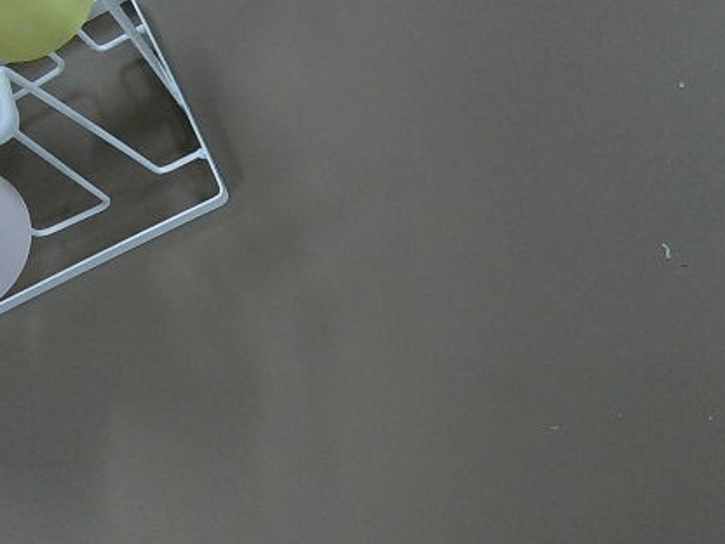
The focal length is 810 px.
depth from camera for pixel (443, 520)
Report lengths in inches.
15.7
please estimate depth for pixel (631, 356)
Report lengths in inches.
16.1
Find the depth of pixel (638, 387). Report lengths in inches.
16.0
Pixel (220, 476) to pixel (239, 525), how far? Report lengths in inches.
1.0
